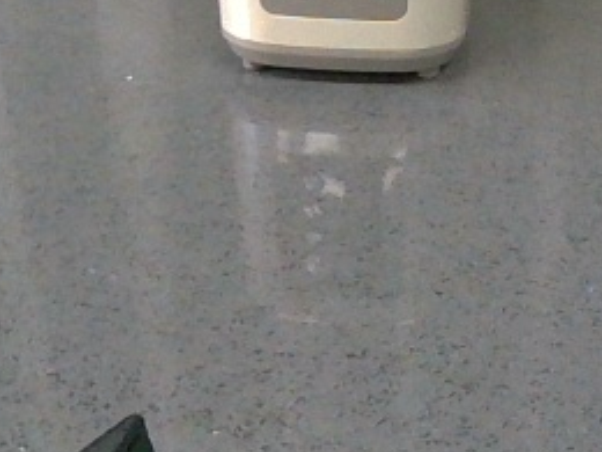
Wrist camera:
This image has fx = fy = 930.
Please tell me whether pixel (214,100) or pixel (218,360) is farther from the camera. pixel (214,100)
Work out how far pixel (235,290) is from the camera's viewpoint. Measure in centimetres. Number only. 38.4
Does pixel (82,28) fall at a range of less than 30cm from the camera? No.
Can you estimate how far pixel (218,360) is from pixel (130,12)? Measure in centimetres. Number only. 42.3
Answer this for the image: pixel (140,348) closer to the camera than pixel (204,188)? Yes.
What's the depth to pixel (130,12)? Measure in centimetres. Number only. 70.4
